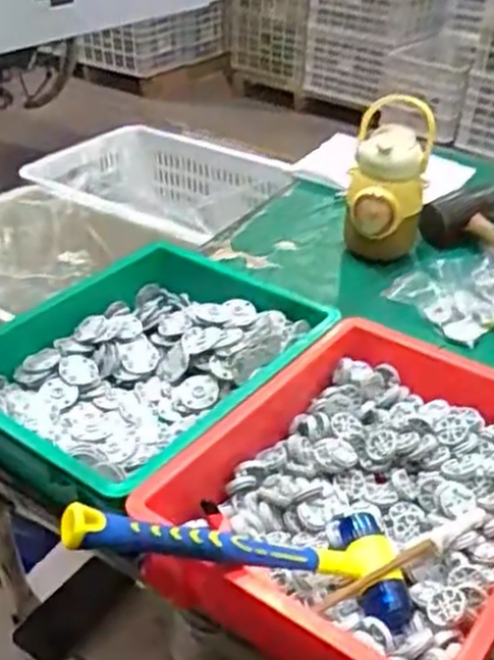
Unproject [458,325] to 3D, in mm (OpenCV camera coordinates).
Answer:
(261, -4, 916)

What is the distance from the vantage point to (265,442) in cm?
68.6

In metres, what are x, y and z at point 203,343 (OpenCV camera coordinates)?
(-0.047, 0.014, 0.779)

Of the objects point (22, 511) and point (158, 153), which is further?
point (158, 153)

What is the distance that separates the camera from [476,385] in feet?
2.415

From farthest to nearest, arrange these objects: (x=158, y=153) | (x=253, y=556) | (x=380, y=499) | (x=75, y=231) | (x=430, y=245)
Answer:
1. (x=158, y=153)
2. (x=75, y=231)
3. (x=430, y=245)
4. (x=380, y=499)
5. (x=253, y=556)

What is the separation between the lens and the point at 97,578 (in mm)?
882

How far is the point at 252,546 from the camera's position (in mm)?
501

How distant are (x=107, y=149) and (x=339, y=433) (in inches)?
44.04

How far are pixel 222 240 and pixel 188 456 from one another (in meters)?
0.559

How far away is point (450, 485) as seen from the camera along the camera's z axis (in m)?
0.629

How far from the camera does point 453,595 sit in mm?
538

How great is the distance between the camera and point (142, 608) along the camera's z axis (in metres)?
0.859

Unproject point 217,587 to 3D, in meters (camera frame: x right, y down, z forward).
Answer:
(-0.023, 0.198, 0.555)

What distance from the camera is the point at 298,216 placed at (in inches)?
44.99

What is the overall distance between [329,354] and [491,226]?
487 mm

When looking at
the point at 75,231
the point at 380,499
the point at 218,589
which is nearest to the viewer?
the point at 218,589

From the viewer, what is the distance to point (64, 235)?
1365 millimetres

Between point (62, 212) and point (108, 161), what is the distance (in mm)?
315

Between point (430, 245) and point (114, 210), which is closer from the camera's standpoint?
point (430, 245)

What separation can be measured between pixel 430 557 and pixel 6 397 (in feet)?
1.414

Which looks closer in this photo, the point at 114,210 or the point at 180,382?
the point at 180,382

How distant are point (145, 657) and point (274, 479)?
335 millimetres
